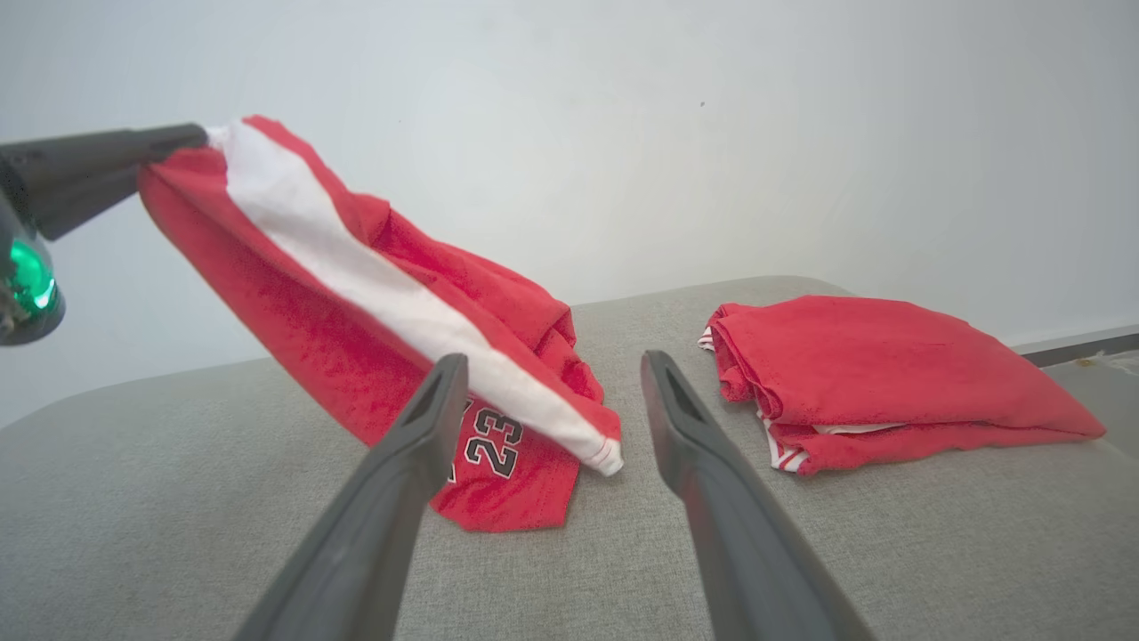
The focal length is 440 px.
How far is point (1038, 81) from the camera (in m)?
0.575
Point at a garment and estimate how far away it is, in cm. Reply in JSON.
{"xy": [361, 299], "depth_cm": 19.3}
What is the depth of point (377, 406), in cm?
24.0
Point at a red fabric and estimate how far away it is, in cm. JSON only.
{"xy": [844, 361], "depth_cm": 28.8}
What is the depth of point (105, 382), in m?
0.724
